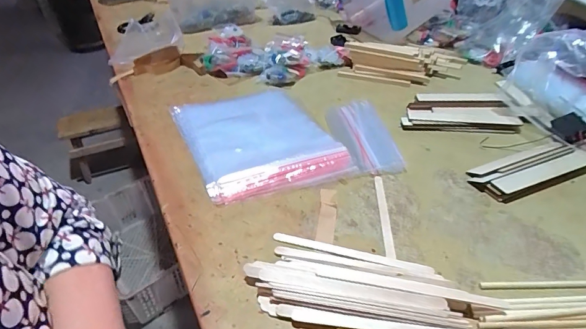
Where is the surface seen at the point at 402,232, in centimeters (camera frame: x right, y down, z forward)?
(11.7, 7.3, 38.9)

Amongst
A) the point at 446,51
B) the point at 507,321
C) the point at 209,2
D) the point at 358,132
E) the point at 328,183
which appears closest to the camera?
the point at 507,321

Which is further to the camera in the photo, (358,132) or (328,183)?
(358,132)

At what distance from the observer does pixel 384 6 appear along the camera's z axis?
833 mm

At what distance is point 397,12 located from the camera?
2.623ft

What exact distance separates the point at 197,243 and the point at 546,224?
1.211 ft

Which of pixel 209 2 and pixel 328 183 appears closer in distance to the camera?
pixel 328 183

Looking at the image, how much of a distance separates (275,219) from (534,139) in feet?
1.258

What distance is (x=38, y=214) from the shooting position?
0.324 meters

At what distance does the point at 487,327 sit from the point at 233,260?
0.226m

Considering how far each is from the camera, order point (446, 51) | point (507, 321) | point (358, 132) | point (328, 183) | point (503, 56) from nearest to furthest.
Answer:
point (507, 321)
point (328, 183)
point (358, 132)
point (503, 56)
point (446, 51)

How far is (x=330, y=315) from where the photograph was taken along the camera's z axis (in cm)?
29.9

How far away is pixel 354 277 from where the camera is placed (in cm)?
32.3

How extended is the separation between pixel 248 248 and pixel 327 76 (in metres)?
0.467

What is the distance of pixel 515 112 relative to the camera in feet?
1.879

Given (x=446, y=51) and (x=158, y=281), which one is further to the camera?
(x=158, y=281)

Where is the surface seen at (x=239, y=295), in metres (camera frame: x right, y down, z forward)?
(-0.047, 0.116, 0.324)

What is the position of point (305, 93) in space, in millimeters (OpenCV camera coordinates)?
(24, -130, 685)

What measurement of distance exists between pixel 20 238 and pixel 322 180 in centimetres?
30.2

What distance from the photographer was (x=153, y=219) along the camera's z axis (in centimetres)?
145.2

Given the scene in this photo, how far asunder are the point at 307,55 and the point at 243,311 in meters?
0.586

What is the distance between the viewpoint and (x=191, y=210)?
417 millimetres

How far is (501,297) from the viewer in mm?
317
